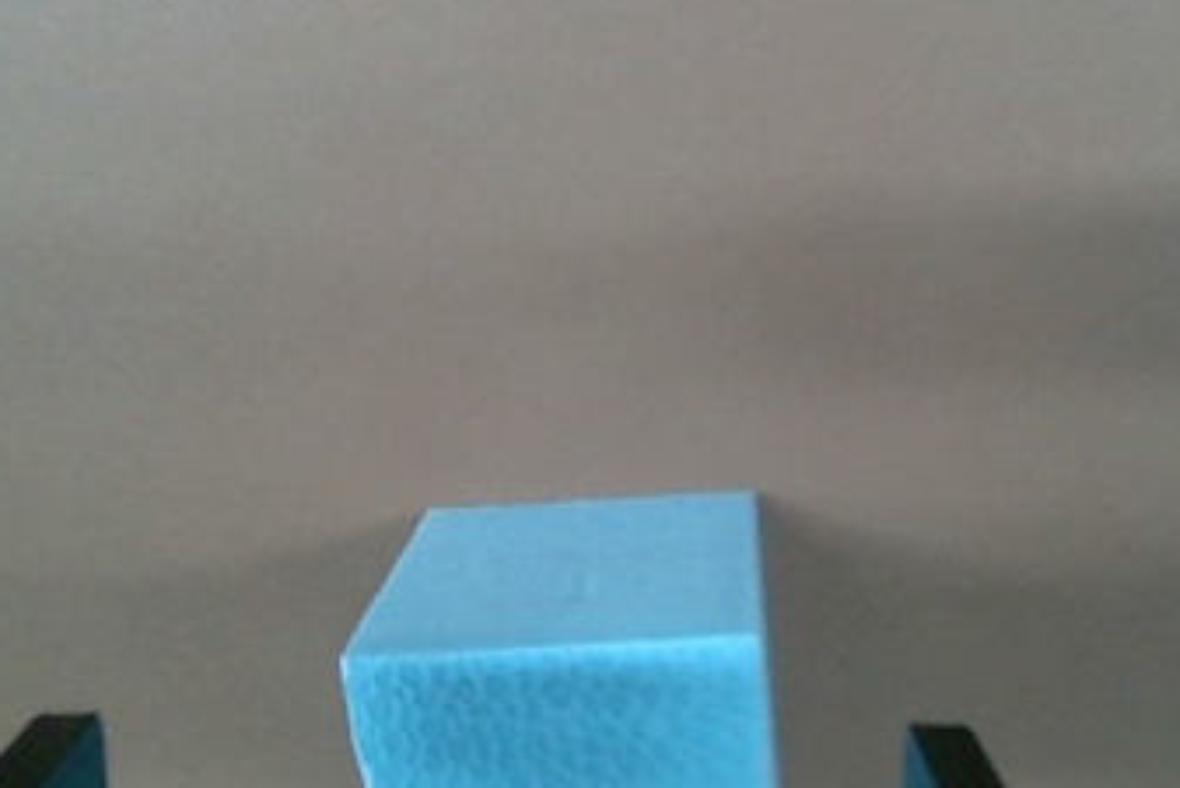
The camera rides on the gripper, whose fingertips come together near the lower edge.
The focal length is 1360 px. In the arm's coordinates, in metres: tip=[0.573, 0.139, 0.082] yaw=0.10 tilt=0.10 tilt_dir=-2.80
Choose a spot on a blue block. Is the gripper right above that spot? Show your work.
Blue block: at (554, 674)
Where the gripper would land: (542, 677)
Error right in the image ~ 0.001 m
Error up in the image ~ 0.001 m
Image right, in the arm's axes = (cos(yaw), sin(yaw)) = (cos(0.10), sin(0.10)) = (0.995, 0.100)
Image up, in the arm's axes = (-sin(yaw), cos(yaw)) = (-0.100, 0.995)
Move = error right * image right + error up * image up = 0.001 * (0.995, 0.100) + 0.001 * (-0.100, 0.995) = (0.001, 0.001) m
New position = tip + move = (0.573, 0.139) + (0.001, 0.001) = (0.574, 0.140) m
Length of the move = sqrt(0.001**2 + 0.001**2) = 0.001 m
Lined up (within 0.02 m)? 0.001 < 0.02, so yes
